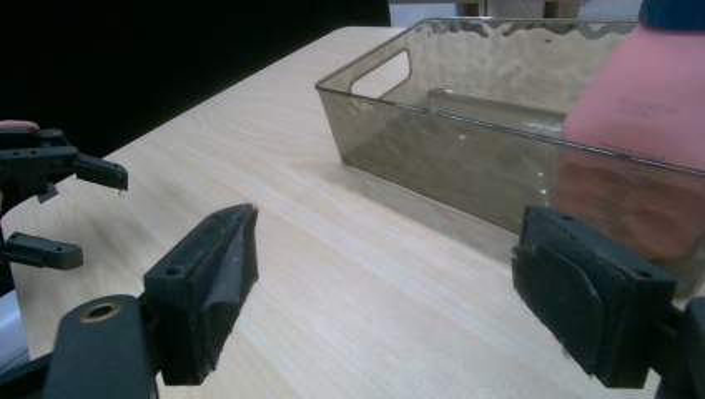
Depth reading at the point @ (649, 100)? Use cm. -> 14.7 cm.
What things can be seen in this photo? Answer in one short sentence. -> A clear, tinted plastic bin with a pink bottle in it, a light wood tabletop, and black gripper parts are in view.
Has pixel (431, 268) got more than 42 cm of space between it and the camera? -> Nope.
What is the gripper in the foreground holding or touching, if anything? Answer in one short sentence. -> The gripper's jaws are open and it isn't holding anything.
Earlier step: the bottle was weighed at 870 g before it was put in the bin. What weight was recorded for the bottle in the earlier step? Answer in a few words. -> It was 870 g.
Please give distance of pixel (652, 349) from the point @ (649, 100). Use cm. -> 12.7 cm.
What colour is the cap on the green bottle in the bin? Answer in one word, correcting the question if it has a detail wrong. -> Pink
